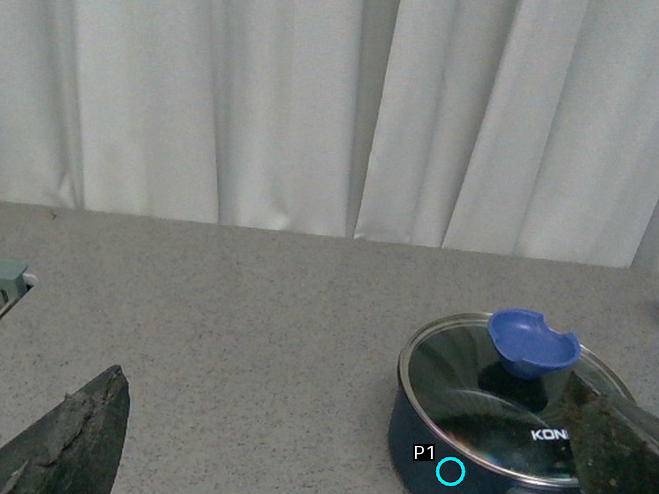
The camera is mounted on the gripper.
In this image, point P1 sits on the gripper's right.
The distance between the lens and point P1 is 13.5 inches.
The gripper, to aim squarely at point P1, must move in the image down.
